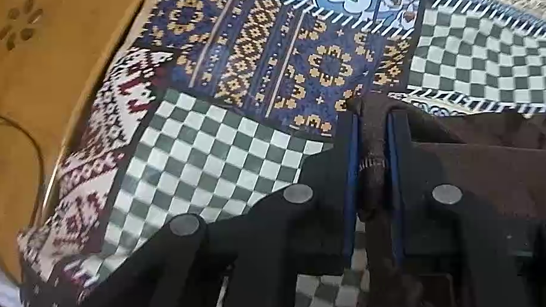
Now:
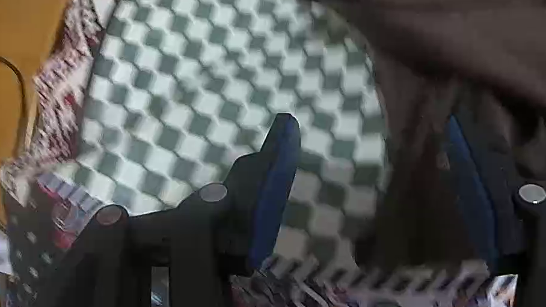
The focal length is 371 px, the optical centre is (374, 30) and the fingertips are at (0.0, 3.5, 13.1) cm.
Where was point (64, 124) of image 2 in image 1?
[85, 216]
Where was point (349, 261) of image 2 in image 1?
out of view
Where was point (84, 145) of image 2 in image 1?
[106, 243]
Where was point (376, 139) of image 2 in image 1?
[354, 290]
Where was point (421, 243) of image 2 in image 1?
out of view
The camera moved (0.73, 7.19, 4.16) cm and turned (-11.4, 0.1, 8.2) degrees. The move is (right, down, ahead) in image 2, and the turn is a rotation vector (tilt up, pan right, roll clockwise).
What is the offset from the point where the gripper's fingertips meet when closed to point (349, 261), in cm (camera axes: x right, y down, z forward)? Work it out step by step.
Same point in image 1: out of view, so can't triangulate
Depth by eye ≈ 14.7 cm
Right of the camera ≈ -1.2 cm
Down from the camera ≈ 10.7 cm
From the fingertips = (right, down, depth) - fingertips = (-1.2, 10.7, 14.7) - (0.0, 3.5, 13.1) = (-1.2, 7.2, 1.6) cm
Between the fingers? no
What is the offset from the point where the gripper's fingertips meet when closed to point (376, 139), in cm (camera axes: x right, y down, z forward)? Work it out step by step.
Same point in image 1: (354, 290)
Lens distortion: too large to triangulate
Depth by eye ≈ 19.0 cm
Right of the camera ≈ 0.1 cm
Down from the camera ≈ 5.8 cm
From the fingertips = (right, down, depth) - fingertips = (0.1, 5.8, 19.0) - (0.0, 3.5, 13.1) = (0.1, 2.3, 5.9) cm
Between the fingers? no
